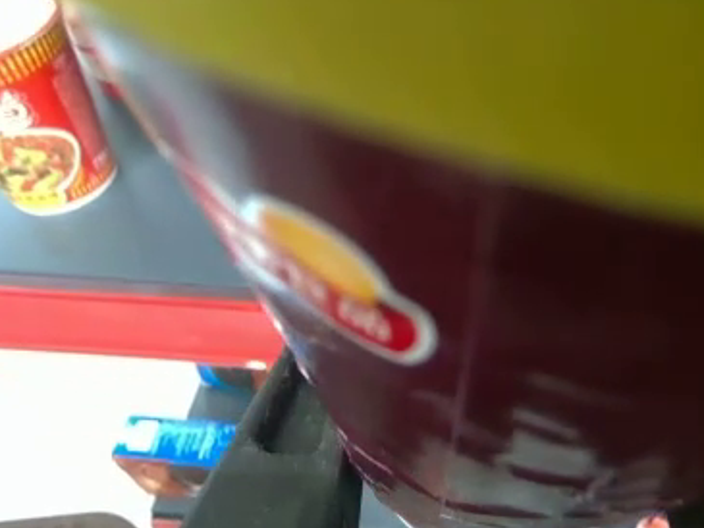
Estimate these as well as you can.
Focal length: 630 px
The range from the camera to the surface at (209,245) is 0.382 m.
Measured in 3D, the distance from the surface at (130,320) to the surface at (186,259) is 0.046 m.
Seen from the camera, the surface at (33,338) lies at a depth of 0.402 m.
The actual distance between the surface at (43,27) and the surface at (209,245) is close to 0.132 m.
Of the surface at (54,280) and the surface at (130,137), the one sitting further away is the surface at (130,137).
